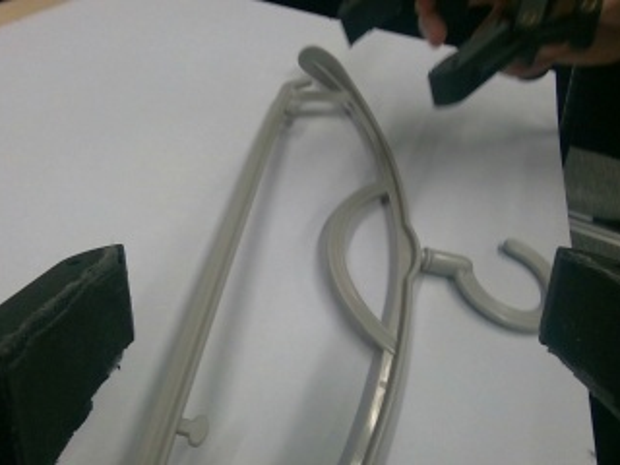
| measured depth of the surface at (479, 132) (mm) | 349 |
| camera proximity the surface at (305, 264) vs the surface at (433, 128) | surface at (305, 264) |
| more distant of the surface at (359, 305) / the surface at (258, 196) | surface at (258, 196) |
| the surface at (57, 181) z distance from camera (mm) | 255 |
